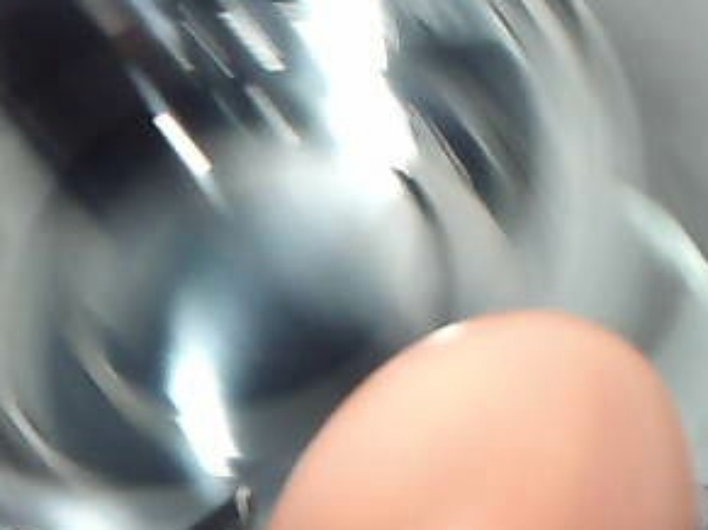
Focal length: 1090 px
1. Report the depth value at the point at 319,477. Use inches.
4.2 inches
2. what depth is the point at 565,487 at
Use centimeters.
9.8 centimeters
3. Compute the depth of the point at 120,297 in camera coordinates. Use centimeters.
40.6 centimeters
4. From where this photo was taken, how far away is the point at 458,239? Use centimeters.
37.8 centimeters
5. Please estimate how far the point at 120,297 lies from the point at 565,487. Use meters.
0.324 meters
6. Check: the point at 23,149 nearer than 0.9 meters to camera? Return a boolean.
true
